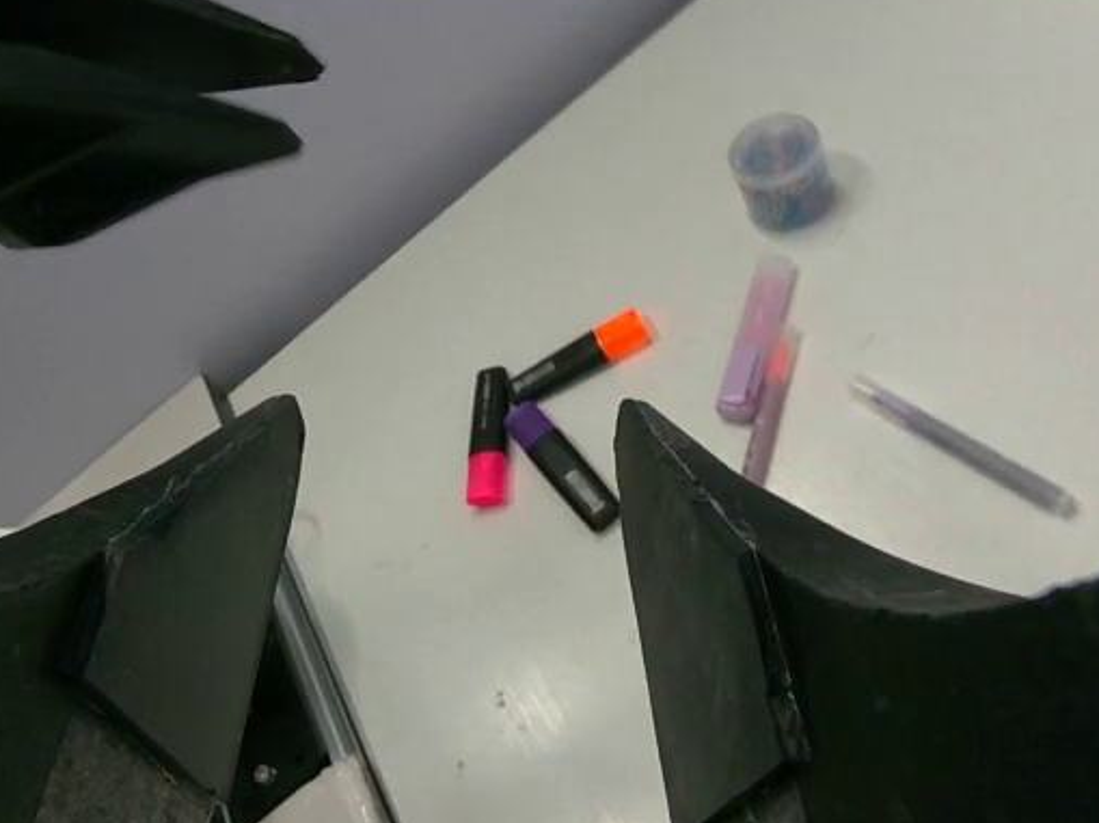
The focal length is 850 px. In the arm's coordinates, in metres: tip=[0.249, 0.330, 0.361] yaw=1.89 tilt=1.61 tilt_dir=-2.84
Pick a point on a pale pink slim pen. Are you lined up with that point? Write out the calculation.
Pale pink slim pen: pixel (787, 348)
Going straight down, the gripper lands at: (842, 818)
Error right in the picture ~ 0.034 m (as if seen from straight overhead; perspective puts the point's pixel left of the landing spot)
Error up in the picture ~ 0.247 m
Picture right, in the arm's axes = (cos(yaw), sin(yaw)) = (cos(1.89), sin(1.89)) = (-0.314, 0.949)
Picture up, in the arm's axes = (-sin(yaw), cos(yaw)) = (-0.949, -0.314)
Move = error right * picture right + error up * picture up = 0.034 * (-0.314, 0.949) + 0.247 * (-0.949, -0.314) = (-0.245, -0.045) m
Target = tip + move = (0.249, 0.330) + (-0.245, -0.045) = (0.004, 0.285) m
Distance to move = sqrt((-0.245)**2 + (-0.045)**2) = 0.249 m
Lined up (within 0.02 m)? 0.249 >= 0.02, so no
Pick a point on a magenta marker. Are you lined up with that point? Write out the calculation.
Magenta marker: pixel (484, 489)
Going straight down, the gripper lands at: (842, 818)
Error right in the picture ~ -0.171 m
Error up in the picture ~ 0.201 m
Picture right, in the arm's axes = (cos(yaw), sin(yaw)) = (cos(1.89), sin(1.89)) = (-0.314, 0.949)
Picture up, in the arm's axes = (-sin(yaw), cos(yaw)) = (-0.949, -0.314)
Move = error right * picture right + error up * picture up = -0.171 * (-0.314, 0.949) + 0.201 * (-0.949, -0.314) = (-0.137, -0.225) m
Target = tip + move = (0.249, 0.330) + (-0.137, -0.225) = (0.112, 0.105) m
Distance to move = sqrt((-0.137)**2 + (-0.225)**2) = 0.263 m
Lined up (within 0.02 m)? 0.263 >= 0.02, so no
